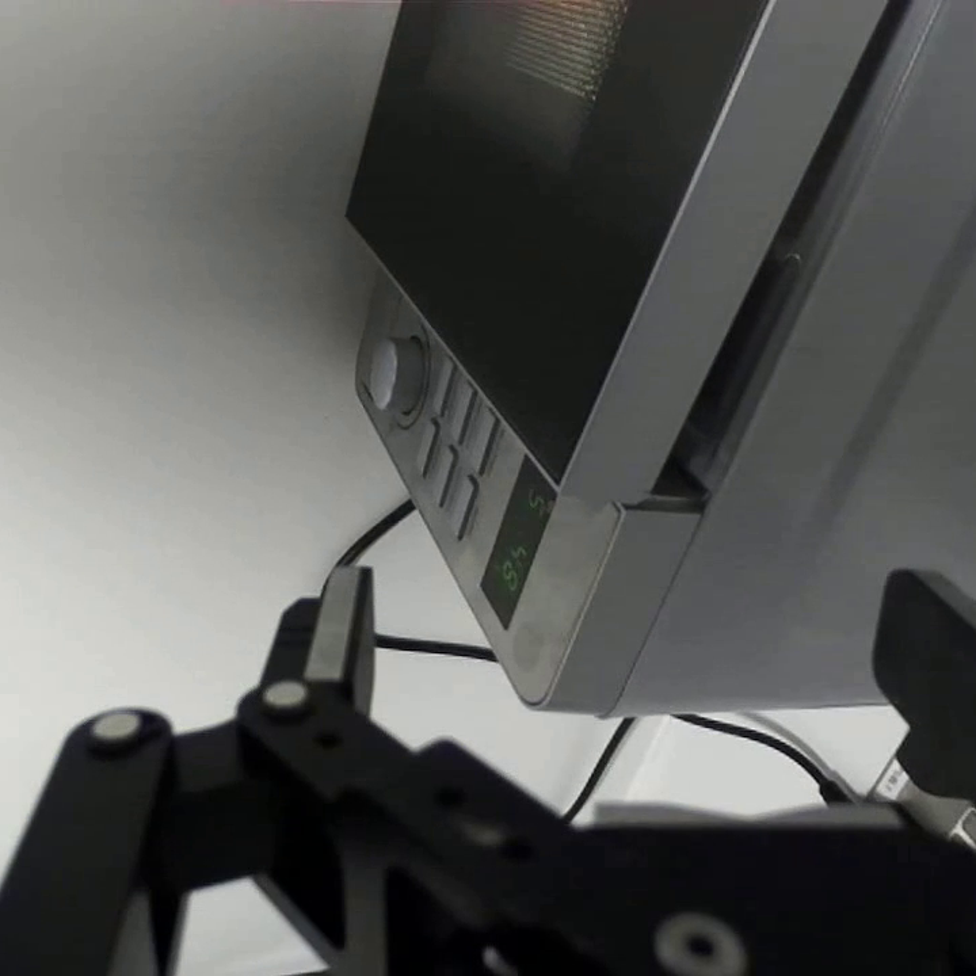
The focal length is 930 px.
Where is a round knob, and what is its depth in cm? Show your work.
Location: (401, 361)
Opposite edges: (391, 410), (402, 338)
Span in the image = √((402 − 391)² + (410 − 338)²) = 73 px
Real span ≈ 3.0 cm
Depth = focal length × real span / span in the image = 930 × 3.0 / 73 = 38.2 cm
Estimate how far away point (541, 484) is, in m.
0.281
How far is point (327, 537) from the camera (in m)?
0.529
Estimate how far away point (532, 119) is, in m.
0.273
